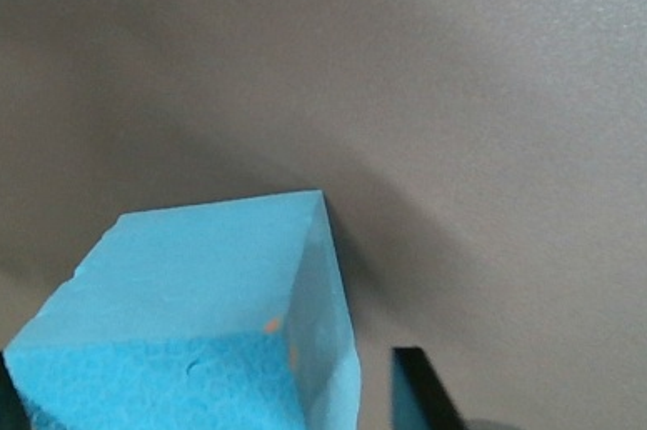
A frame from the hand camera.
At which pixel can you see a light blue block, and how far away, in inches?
[200, 367], 4.5 inches

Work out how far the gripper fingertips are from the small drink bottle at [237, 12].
I don't see a small drink bottle.

